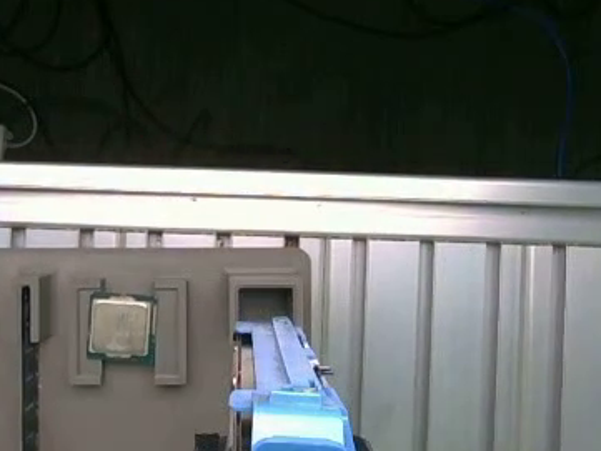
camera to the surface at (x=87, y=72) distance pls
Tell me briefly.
Relative to the camera, the surface at (x=87, y=72) sits at a depth of 117.4 cm.

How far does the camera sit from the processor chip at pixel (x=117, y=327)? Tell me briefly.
The processor chip at pixel (x=117, y=327) appears at a camera distance of 35.8 cm.

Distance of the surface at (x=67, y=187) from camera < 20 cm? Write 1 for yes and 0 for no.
0

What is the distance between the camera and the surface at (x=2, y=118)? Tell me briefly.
Seen from the camera, the surface at (x=2, y=118) lies at a depth of 116.4 cm.

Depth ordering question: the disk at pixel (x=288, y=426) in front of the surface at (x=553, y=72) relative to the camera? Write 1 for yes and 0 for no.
1

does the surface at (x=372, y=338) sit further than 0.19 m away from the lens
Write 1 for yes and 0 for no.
1

